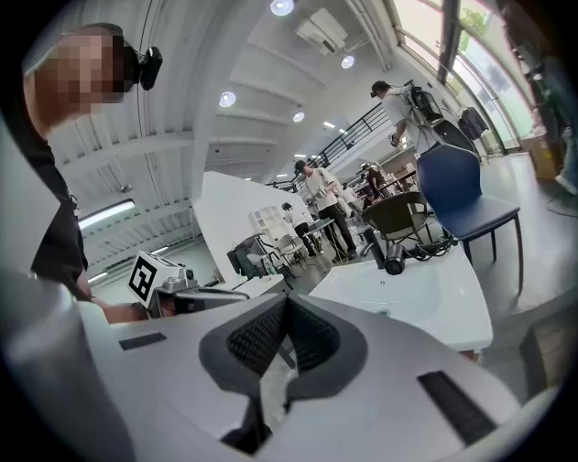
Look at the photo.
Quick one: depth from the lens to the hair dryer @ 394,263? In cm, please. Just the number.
39.3
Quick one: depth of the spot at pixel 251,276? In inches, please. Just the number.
88.0
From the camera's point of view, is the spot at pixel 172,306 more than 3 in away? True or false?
true
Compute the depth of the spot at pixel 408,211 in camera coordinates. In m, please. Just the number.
0.747
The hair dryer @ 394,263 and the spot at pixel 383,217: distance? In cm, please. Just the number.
62.5
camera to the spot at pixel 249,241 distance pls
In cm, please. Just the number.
252.4
